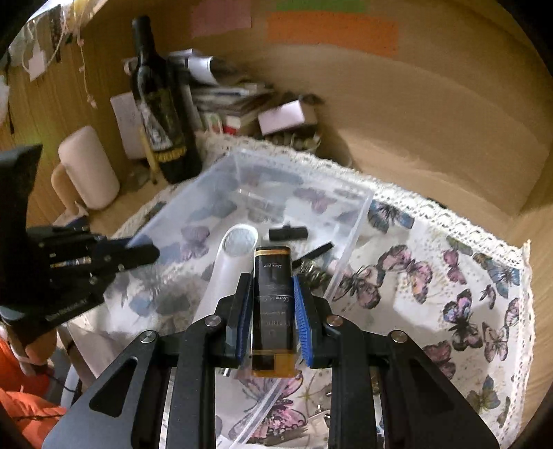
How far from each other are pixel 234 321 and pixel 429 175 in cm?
36.7

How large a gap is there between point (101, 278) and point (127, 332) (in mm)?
104

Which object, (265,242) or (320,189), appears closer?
(320,189)

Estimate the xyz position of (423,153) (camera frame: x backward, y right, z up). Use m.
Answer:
(-0.262, 0.244, 0.121)

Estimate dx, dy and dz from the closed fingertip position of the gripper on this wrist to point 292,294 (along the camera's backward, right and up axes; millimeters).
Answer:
(19, 10, 2)

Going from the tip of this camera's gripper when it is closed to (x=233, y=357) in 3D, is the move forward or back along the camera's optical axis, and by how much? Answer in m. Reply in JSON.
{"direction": "back", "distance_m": 0.067}

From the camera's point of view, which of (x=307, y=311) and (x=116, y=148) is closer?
(x=307, y=311)

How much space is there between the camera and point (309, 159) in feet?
0.913

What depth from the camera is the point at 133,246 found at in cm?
15.2

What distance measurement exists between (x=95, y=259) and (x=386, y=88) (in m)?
0.390

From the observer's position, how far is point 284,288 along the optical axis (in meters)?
0.112

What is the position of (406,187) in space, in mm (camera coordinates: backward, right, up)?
(-317, 239, 74)

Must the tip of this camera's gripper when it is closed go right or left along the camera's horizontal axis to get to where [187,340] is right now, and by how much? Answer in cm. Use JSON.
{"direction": "left", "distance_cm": 3.0}

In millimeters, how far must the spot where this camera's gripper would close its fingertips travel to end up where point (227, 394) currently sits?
110

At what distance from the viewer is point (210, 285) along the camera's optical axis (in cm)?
17.8

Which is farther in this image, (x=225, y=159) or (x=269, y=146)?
(x=269, y=146)

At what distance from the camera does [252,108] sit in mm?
283

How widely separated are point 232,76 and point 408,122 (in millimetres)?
298

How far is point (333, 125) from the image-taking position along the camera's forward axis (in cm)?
31.9

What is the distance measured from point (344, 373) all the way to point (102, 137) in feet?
1.548

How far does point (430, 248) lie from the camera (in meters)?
0.220

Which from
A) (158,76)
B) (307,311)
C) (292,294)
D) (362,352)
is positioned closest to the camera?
(362,352)

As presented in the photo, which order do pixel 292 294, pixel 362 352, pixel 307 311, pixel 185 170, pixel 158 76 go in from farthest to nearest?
1. pixel 185 170
2. pixel 158 76
3. pixel 292 294
4. pixel 307 311
5. pixel 362 352

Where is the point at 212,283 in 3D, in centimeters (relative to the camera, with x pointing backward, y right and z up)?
(-17.9, -5.2, -4.7)

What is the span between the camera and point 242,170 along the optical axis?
25.1 cm

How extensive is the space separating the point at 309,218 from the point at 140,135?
1.094 feet

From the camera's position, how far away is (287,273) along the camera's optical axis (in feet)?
0.389
